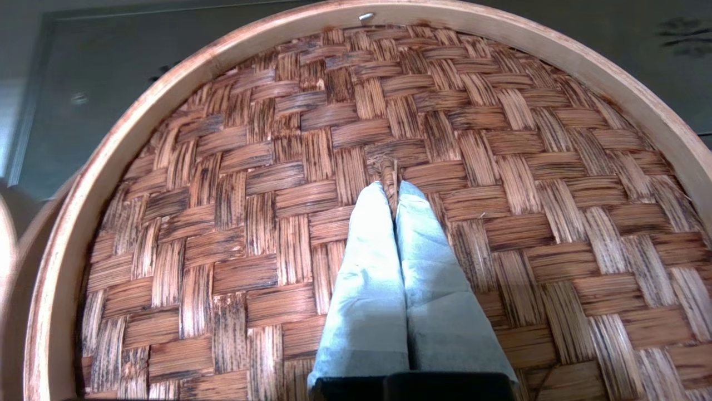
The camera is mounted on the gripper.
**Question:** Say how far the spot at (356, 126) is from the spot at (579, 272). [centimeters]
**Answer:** Roughly 12.3 centimeters.

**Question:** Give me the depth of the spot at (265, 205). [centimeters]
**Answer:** The camera is 17.2 centimeters from the spot at (265, 205).

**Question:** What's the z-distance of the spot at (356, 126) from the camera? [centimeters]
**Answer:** Estimated at 19.1 centimeters.

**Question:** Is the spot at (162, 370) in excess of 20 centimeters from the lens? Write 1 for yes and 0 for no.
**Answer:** 0

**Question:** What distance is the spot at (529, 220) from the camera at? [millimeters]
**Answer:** I'd estimate 157 millimeters.

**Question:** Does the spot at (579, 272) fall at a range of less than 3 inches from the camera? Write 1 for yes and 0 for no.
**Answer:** 0

